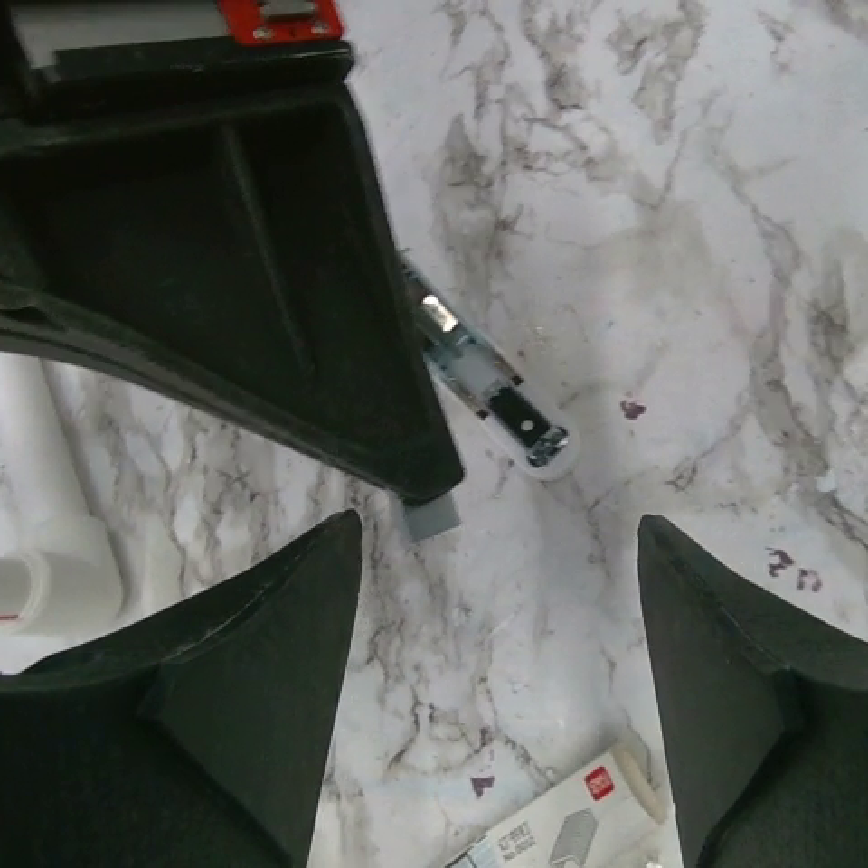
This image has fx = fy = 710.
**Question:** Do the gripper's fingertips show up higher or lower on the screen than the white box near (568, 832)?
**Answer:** higher

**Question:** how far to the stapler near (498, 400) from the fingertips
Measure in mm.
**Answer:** approx. 134 millimetres

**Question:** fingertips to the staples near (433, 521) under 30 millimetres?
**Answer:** yes

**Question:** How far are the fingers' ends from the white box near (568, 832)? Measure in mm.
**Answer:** approx. 136 millimetres

